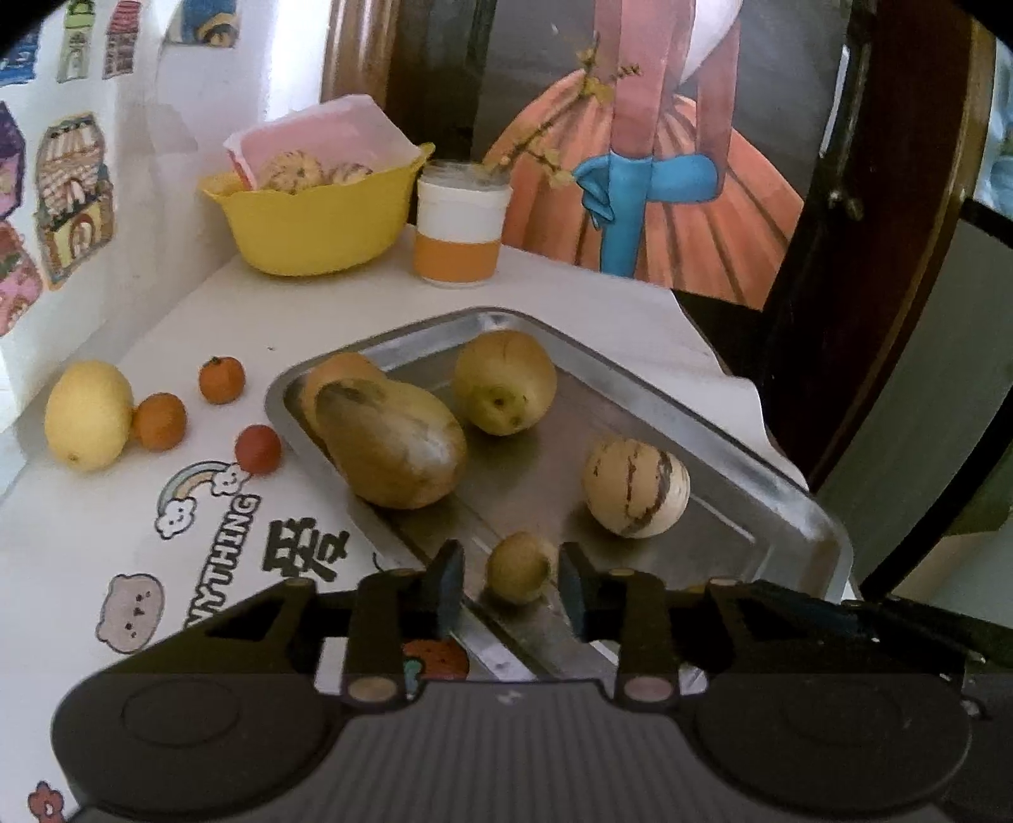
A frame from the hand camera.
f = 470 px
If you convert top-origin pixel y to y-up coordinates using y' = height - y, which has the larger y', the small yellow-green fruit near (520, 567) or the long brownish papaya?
the long brownish papaya
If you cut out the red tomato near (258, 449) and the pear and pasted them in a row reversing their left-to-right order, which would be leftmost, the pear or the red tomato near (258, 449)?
the pear
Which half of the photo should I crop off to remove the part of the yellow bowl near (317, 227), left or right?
left
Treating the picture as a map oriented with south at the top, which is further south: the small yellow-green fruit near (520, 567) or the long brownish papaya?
the long brownish papaya
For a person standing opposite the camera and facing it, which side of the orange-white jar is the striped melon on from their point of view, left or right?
left
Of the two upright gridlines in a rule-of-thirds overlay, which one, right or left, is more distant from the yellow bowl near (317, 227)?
right
